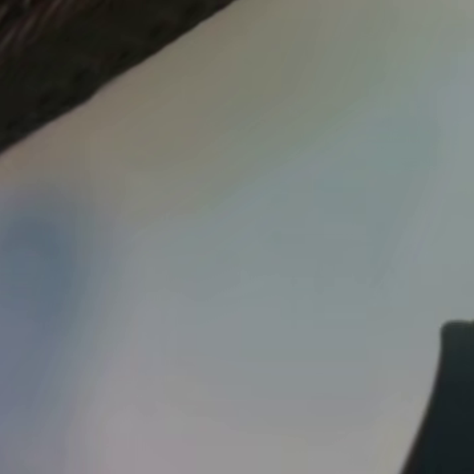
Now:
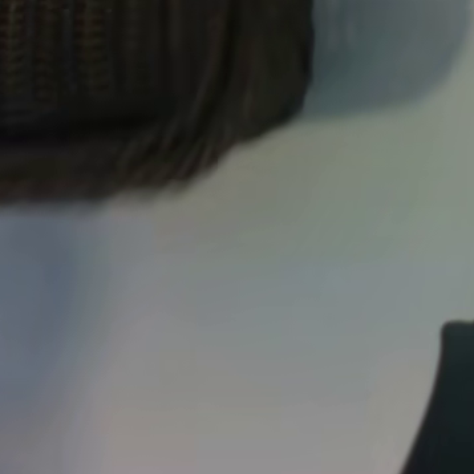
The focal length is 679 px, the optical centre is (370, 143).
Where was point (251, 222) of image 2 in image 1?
[255, 220]
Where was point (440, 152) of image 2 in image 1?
[444, 150]
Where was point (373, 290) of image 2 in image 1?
[377, 288]
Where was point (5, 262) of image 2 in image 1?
[9, 259]
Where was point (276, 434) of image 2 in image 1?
[280, 433]
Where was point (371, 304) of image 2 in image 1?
[375, 303]
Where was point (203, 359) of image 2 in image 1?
[207, 357]
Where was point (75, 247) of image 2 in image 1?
[78, 245]
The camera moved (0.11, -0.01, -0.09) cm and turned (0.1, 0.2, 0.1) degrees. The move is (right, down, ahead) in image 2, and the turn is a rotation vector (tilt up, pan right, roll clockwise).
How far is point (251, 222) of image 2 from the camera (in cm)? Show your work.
Same point in image 1: (255, 220)
Lens distortion: small
With the camera's turn undone = (255, 220) rotated by (-0.1, -0.2, -0.1) degrees = (253, 221)
Disparity in x = 253 - 251 = 2 px, too small to triangulate
Estimated depth ~ 34.7 cm
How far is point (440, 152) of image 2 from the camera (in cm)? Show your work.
Same point in image 1: (444, 150)
Lens distortion: small
With the camera's turn undone = (444, 150) rotated by (-0.1, -0.2, -0.1) degrees = (442, 151)
Disparity in x = 442 - 440 = 2 px, too small to triangulate
Estimated depth ~ 32.8 cm
